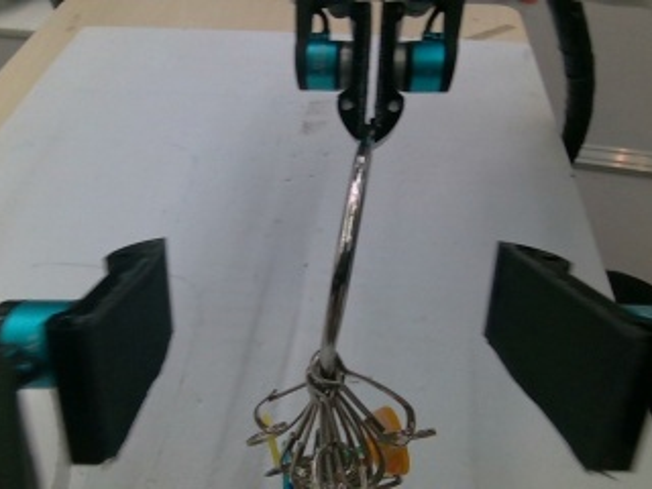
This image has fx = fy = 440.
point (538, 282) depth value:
0.088m.
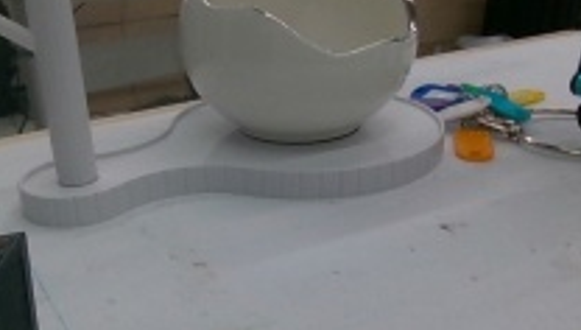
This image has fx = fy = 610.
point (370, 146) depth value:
0.345m.
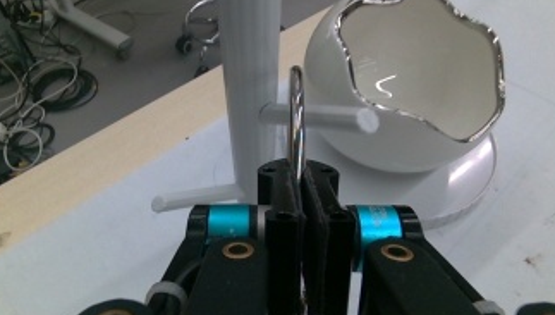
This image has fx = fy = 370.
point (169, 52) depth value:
1.464m.
